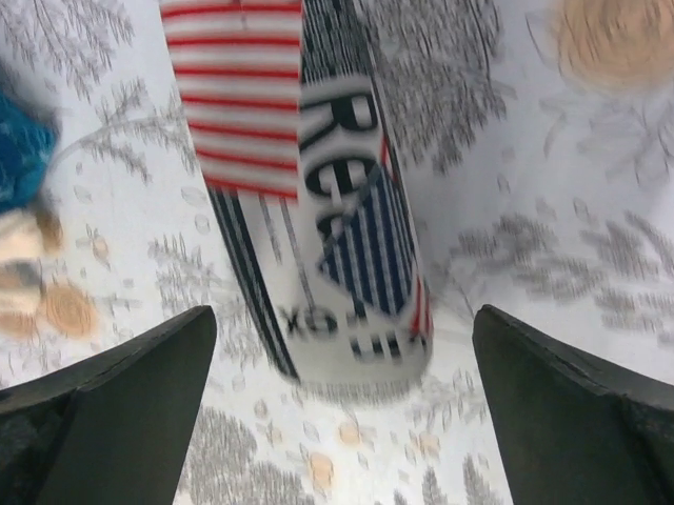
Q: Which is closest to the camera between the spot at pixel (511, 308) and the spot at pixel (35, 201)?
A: The spot at pixel (511, 308).
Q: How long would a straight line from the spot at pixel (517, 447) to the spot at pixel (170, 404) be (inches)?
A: 3.4in.
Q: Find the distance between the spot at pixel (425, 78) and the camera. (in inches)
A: 5.7in.
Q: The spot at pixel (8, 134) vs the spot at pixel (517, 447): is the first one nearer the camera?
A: No.
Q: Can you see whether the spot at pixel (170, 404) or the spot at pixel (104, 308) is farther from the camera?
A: The spot at pixel (104, 308).
